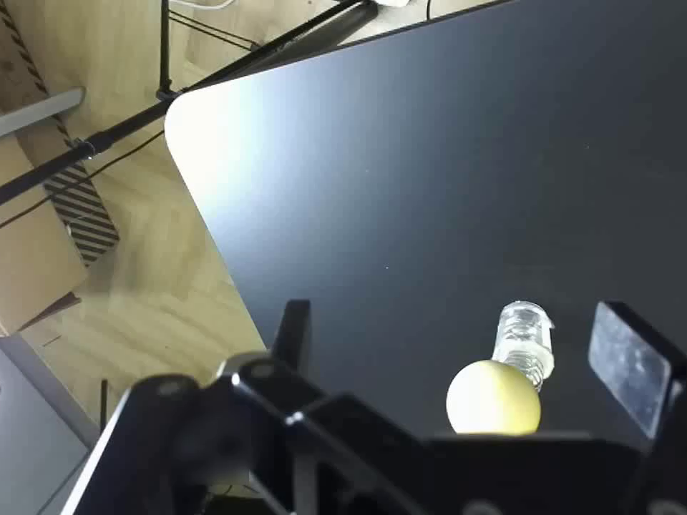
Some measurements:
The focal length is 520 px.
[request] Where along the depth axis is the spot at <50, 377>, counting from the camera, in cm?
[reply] Roughly 344.8 cm.
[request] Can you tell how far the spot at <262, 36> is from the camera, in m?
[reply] Roughly 1.612 m.
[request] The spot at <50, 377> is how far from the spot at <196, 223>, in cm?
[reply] Roughly 199.6 cm.
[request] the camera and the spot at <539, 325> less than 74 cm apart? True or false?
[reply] True.
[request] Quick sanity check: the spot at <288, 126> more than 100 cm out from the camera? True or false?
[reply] False.
